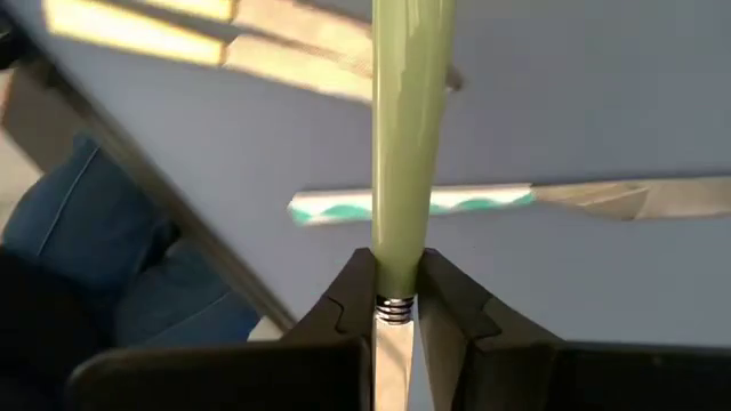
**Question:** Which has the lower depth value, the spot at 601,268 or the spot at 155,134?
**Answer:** Between the spot at 155,134 and the spot at 601,268, the nearer to the camera turns out to be the spot at 601,268.

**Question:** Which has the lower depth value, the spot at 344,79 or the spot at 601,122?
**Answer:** Between the spot at 601,122 and the spot at 344,79, the nearer to the camera turns out to be the spot at 601,122.

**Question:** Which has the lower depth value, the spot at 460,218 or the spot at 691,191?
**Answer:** Between the spot at 691,191 and the spot at 460,218, the nearer to the camera turns out to be the spot at 691,191.

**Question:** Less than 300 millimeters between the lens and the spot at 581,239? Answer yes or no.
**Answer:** Yes

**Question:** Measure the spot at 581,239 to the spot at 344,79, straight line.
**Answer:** distance from the spot at 581,239 to the spot at 344,79 is roughly 127 millimeters

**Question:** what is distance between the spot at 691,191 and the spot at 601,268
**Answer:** Straight-line distance, the spot at 691,191 to the spot at 601,268: 45 millimeters.

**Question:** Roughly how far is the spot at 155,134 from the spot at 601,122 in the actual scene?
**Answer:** From the spot at 155,134 to the spot at 601,122 it is 249 millimeters.

